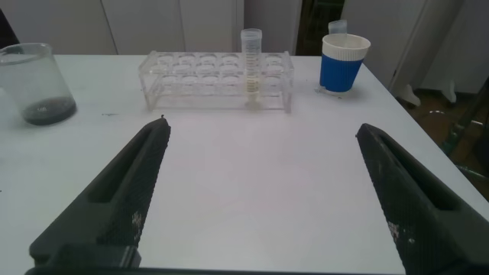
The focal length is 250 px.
Would pulling the blue-and-white paper cup to the right bring it closer to the centre of the photo? Answer: No.
Scanning the photo from the right edge inward, does the blue-and-white paper cup show up later than the tall graduated tube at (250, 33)? Answer: No.
